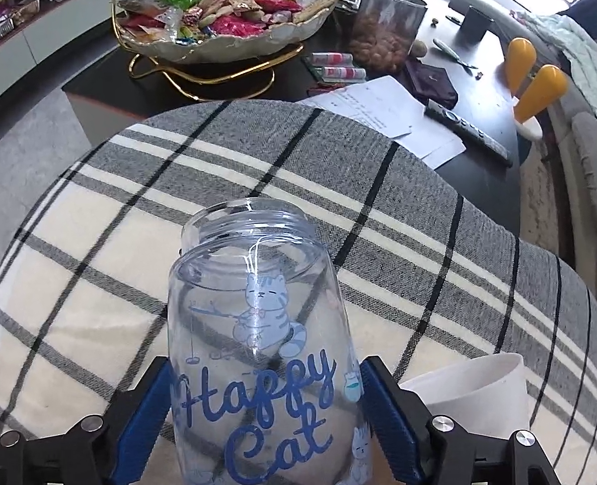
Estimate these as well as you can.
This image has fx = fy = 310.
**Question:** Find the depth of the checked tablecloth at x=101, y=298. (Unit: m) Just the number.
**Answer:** 0.140

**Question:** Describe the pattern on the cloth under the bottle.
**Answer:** Grey, black and cream plaid

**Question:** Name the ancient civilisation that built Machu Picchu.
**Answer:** The Inca

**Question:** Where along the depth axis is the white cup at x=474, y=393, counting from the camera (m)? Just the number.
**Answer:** 0.086

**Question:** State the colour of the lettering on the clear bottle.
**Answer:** The lettering on the bottle is blue.

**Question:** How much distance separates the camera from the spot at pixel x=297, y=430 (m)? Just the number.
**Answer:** 0.070

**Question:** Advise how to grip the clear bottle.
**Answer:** Close the fingers gently around the middle of its body and keep it upright, so it isn't squashed or tipped over.

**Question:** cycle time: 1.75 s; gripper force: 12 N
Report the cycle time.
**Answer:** The cycle time is 1.75 s.

